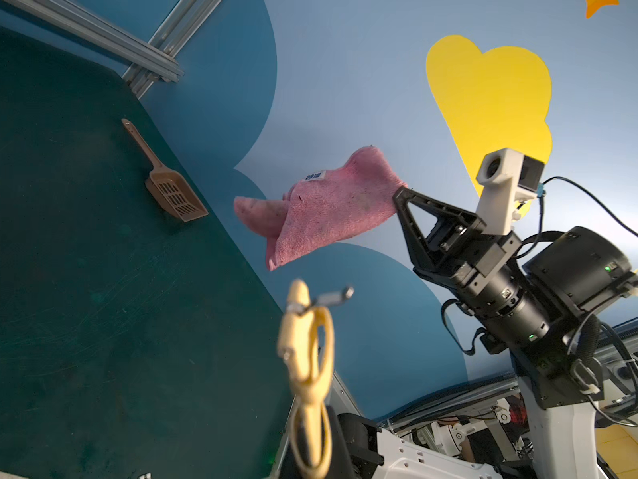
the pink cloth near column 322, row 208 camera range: 29 centimetres
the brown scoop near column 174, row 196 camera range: 49 centimetres
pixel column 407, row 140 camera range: 56 centimetres
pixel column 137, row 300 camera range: 34 centimetres
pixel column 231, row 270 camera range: 55 centimetres
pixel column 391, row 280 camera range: 63 centimetres
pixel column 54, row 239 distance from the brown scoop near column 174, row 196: 20 centimetres
